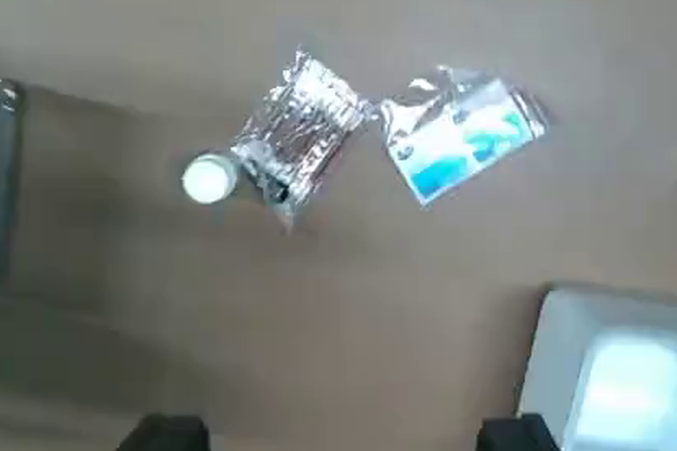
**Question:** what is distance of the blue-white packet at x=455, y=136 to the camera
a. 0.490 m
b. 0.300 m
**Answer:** a

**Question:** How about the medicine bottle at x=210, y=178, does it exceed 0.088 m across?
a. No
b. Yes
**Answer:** a

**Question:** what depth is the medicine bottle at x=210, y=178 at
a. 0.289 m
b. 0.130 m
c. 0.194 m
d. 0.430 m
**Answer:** d

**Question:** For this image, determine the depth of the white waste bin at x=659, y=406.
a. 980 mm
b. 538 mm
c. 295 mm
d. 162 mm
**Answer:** b

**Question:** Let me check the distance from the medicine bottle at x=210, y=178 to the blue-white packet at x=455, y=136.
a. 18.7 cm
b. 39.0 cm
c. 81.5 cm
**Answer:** a

